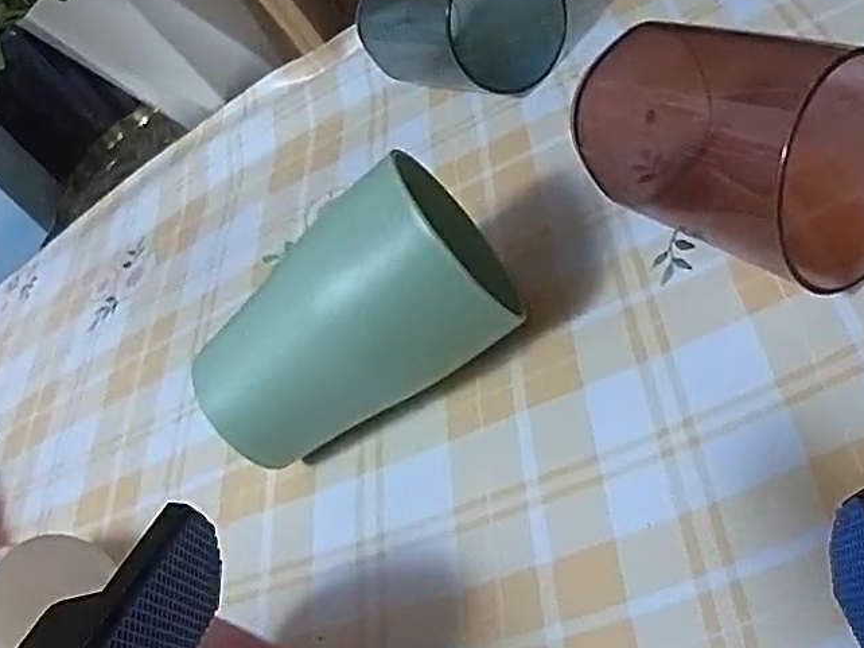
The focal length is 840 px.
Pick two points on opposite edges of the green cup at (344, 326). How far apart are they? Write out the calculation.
Real span ≈ 6.3 cm
Edges: (284, 252), (404, 399)
Span in the image = √((404 - 284)² + (399 - 252)²) = 190 px
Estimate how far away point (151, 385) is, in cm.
38.9
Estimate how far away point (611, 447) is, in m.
0.241
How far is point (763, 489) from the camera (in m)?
0.209
